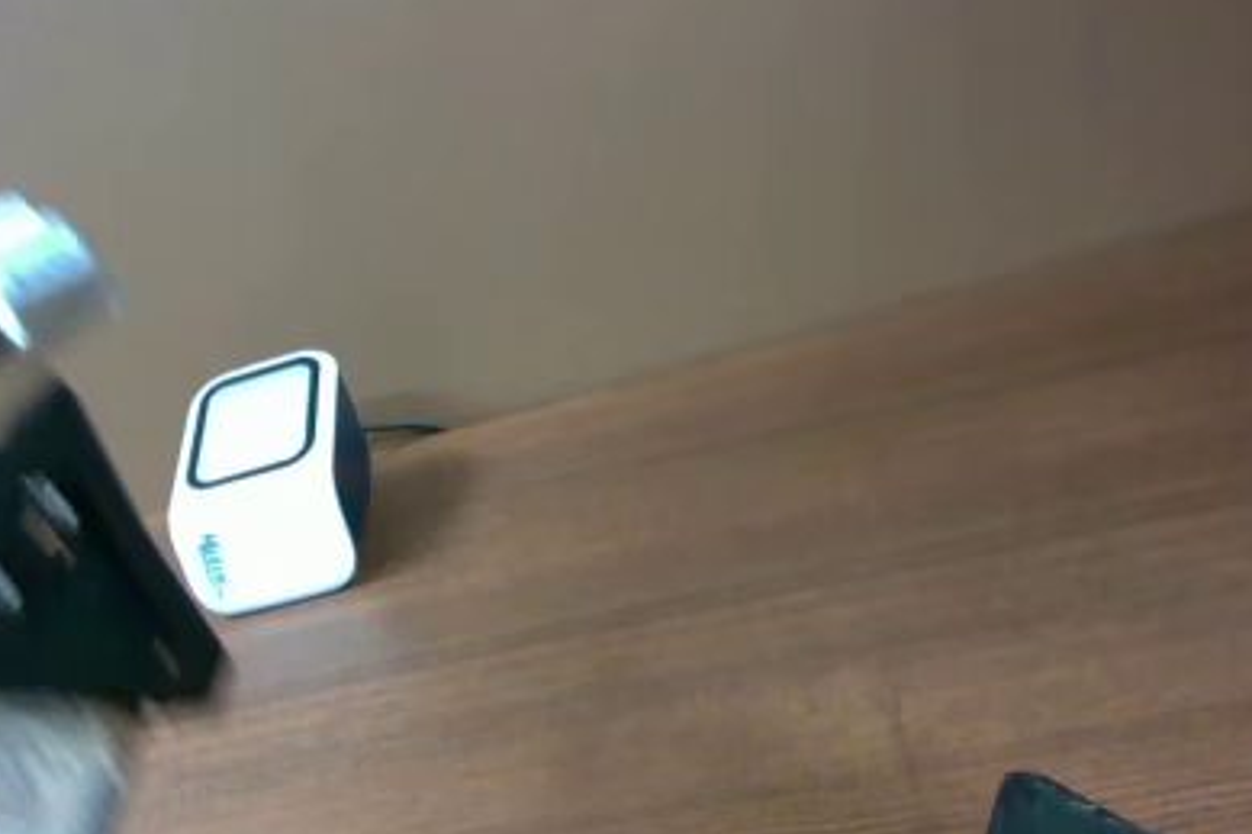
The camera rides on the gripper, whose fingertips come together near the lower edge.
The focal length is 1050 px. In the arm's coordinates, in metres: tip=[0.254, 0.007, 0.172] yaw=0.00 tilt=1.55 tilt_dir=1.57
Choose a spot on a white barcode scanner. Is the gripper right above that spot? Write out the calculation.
White barcode scanner: at (271, 474)
Where the gripper would land: below the picture
Offset right in the picture ≈ -0.149 m
Offset up in the picture ≈ 0.381 m
Picture right, in the arm's axes = (cos(yaw), sin(yaw)) = (cos(0.00), sin(0.00)) = (1.000, 0.000)
Picture up, in the arm's axes = (-sin(yaw), cos(yaw)) = (0.000, 1.000)
Move = offset right × picture right + offset up × picture up = -0.149 × (1.000, 0.000) + 0.381 × (0.000, 1.000) = (-0.149, 0.381) m
Target = tip + move = (0.254, 0.007) + (-0.149, 0.381) = (0.105, 0.388) m
Distance to move = √((-0.149)² + 0.381²) = 0.409 m
Lined up (within 0.02 m)? 0.409 ≥ 0.02, so no
